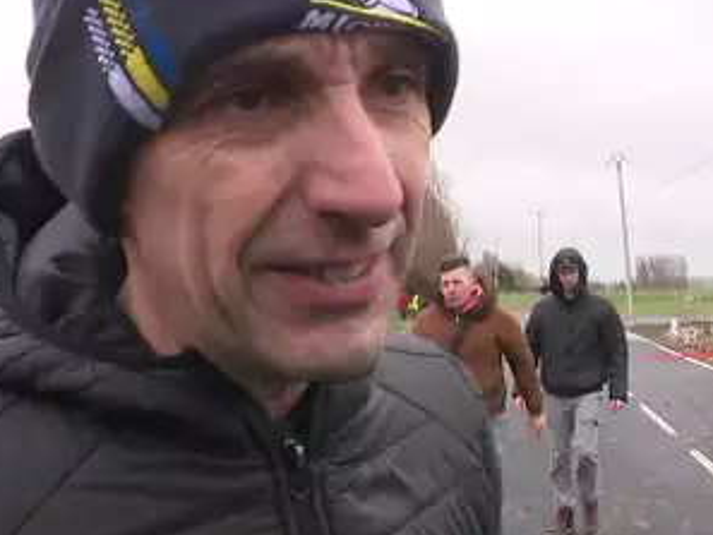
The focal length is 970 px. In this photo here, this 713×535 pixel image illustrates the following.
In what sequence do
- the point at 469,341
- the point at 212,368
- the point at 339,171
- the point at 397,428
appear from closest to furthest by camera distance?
the point at 339,171, the point at 212,368, the point at 397,428, the point at 469,341

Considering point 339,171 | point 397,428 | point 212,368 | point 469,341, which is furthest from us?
point 469,341

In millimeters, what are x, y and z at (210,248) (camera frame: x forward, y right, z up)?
(923, -135, 18)

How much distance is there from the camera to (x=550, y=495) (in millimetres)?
8794

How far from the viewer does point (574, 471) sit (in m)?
7.51

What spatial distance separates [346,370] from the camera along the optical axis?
940mm

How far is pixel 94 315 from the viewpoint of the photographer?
3.61ft

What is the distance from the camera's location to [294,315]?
92 cm

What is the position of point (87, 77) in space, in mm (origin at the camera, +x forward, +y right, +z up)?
(975, -261, 186)

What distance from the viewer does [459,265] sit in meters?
7.71

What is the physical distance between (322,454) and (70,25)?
57 centimetres

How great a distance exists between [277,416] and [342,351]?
280 mm

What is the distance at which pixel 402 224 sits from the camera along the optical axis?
985mm

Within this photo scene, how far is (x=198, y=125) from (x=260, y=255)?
0.14 metres

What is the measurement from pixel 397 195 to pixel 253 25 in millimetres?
207

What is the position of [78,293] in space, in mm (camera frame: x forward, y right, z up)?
(1152, -318, -30)

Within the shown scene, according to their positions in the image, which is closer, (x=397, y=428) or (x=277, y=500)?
(x=277, y=500)

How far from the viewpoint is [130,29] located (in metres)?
0.95

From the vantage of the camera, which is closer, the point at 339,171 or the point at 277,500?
the point at 339,171

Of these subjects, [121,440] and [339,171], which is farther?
[121,440]

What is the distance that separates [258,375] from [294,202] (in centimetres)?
26

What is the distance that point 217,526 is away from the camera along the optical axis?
3.57 ft

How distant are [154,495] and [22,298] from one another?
28 cm
